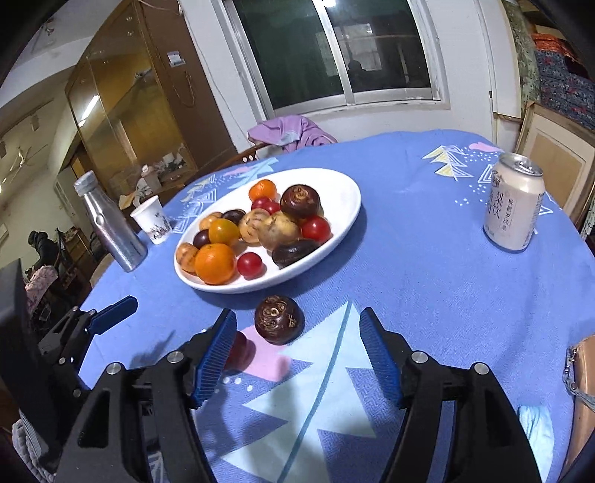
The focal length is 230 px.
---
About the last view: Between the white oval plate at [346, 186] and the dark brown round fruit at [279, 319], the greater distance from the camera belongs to the white oval plate.
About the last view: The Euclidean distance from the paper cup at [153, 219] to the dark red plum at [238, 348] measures 352 mm.
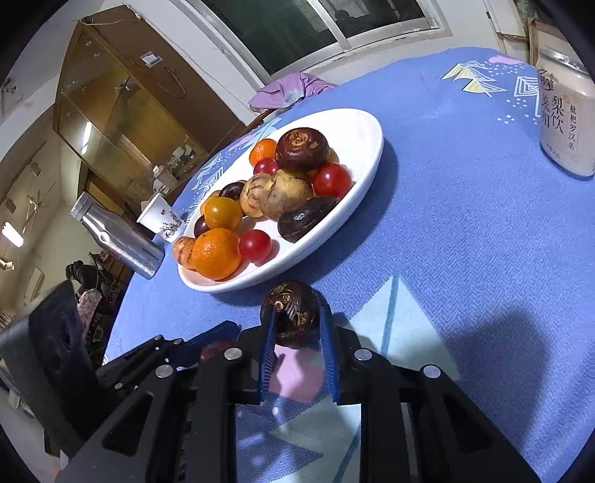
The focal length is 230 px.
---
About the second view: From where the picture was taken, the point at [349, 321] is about 129 mm away.
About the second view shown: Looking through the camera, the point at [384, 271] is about 134 mm away.
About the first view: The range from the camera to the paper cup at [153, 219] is 387 mm.
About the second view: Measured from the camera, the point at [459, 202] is 126 mm away.
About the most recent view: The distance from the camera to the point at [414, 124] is 195 mm.
